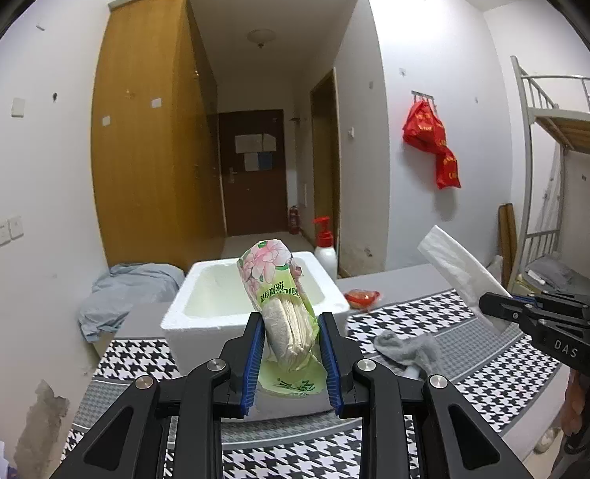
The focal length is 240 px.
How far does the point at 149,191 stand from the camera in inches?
48.22

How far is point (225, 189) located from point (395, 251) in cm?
298.7

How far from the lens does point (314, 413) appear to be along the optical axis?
0.249 m

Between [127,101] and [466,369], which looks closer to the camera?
[466,369]

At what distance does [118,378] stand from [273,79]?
422.5cm

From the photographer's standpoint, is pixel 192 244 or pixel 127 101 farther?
pixel 192 244

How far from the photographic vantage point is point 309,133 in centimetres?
289.0

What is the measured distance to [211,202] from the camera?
2.575 metres

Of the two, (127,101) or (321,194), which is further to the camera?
(321,194)

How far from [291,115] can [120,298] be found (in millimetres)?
3616

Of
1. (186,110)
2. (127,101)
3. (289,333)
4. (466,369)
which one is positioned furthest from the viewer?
(186,110)

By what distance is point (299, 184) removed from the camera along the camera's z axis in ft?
12.120

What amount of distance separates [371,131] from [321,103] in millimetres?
1388

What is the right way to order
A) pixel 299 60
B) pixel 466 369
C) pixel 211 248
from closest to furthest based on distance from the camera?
1. pixel 466 369
2. pixel 211 248
3. pixel 299 60

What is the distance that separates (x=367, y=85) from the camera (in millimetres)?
1419

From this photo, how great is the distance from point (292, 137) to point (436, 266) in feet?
12.857

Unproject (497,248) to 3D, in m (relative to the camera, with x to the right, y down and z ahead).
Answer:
(2.020, 0.050, 1.793)

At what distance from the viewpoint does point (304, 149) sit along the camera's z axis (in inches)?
127.01

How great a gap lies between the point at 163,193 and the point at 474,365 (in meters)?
1.519

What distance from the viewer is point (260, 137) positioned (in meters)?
3.635

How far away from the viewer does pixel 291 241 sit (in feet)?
11.635

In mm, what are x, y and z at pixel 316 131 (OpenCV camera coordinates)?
(262, -1299, 2706)

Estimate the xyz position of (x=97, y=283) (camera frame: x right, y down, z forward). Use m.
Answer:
(-1.196, 0.240, 1.089)
